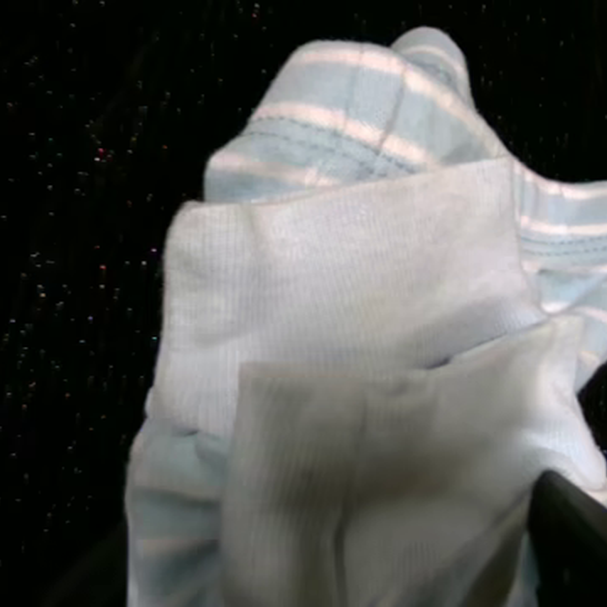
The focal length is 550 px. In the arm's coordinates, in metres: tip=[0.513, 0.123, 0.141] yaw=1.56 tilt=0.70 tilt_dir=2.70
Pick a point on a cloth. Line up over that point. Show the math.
Cloth: at (410, 285)
Where the gripper would land: (354, 498)
Offset right in the picture ≈ 0.008 m
Offset up in the picture ≈ 0.038 m
Picture right, in the arm's axes = (cos(yaw), sin(yaw)) = (cos(1.56), sin(1.56)) = (0.011, 1.000)
Picture up, in the arm's axes = (-sin(yaw), cos(yaw)) = (-1.000, 0.011)
Move = offset right × picture right + offset up × picture up = 0.008 × (0.011, 1.000) + 0.038 × (-1.000, 0.011) = (-0.038, 0.008) m
New position = tip + move = (0.513, 0.123) + (-0.038, 0.008) = (0.475, 0.131) m
Length of the move = √((-0.038)² + 0.008²) = 0.039 m
Lined up already (within 0.02 m)? 0.039 ≥ 0.02, so no
